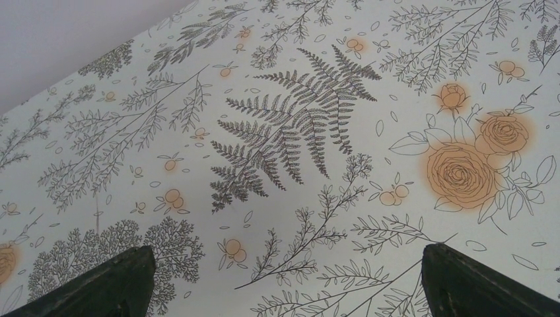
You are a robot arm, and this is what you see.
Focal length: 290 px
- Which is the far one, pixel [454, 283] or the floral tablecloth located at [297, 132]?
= floral tablecloth located at [297, 132]
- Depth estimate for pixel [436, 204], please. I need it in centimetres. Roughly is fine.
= 18
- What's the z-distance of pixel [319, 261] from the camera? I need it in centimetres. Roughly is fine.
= 18
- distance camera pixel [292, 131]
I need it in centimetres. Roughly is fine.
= 21
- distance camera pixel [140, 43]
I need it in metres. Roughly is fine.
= 0.27
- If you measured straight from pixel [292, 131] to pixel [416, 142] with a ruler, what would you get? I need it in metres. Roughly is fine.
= 0.08
